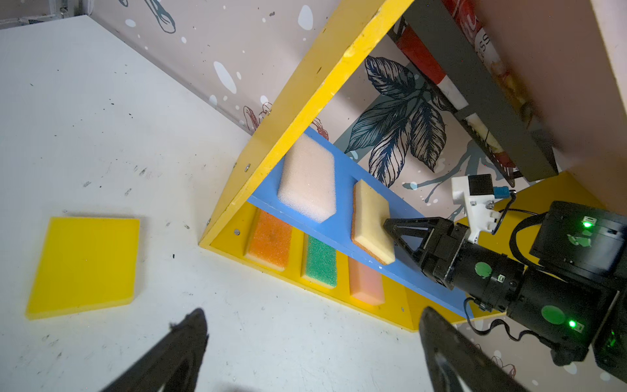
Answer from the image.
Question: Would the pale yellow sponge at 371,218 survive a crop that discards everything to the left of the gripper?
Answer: Yes

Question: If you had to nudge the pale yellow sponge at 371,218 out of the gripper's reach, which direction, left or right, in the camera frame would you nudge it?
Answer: Right

